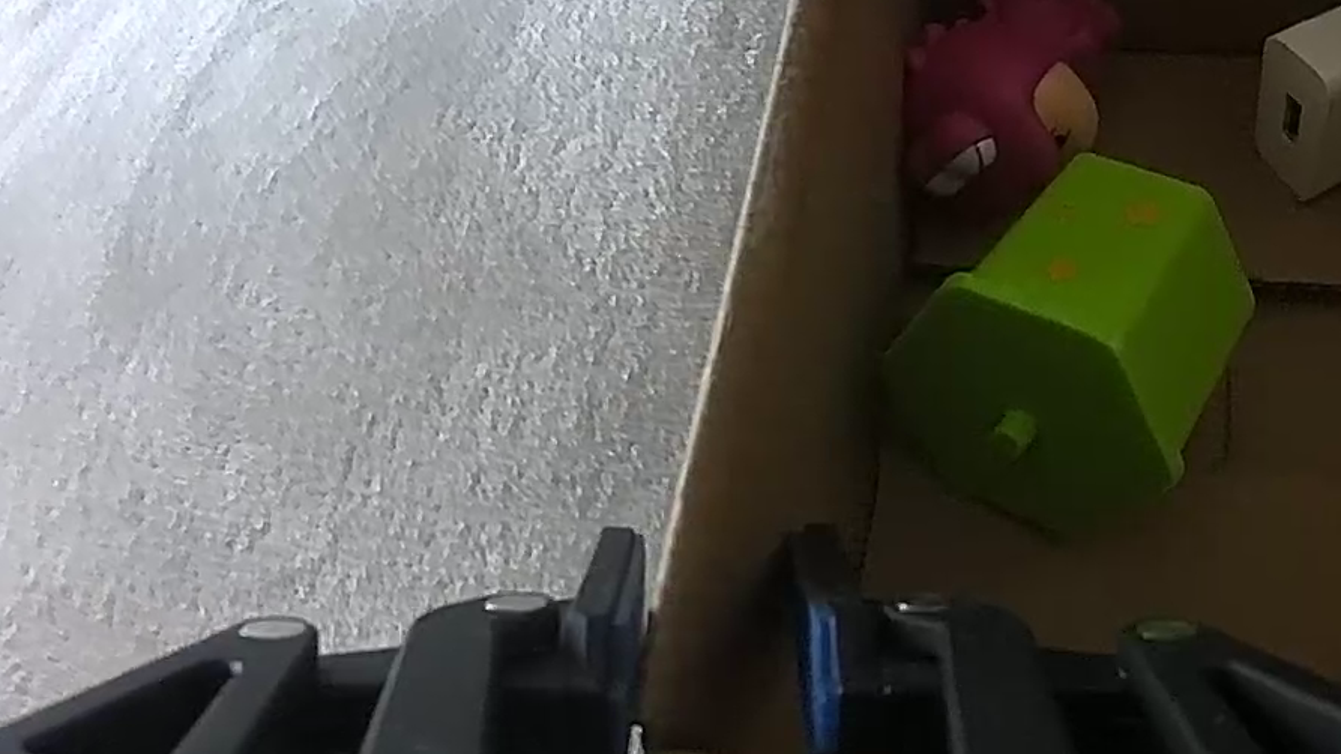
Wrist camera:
If the pale fuzzy cover seen at 212,113 were knocked straight sideways toward the closer of the photo's left and right edges, which edge would it head for, right or left? Answer: Left
In top-left-origin pixel coordinates, is the y of the green block seen at 1068,368 minus the y of the pink dinosaur toy negative or positive? Answer: Positive
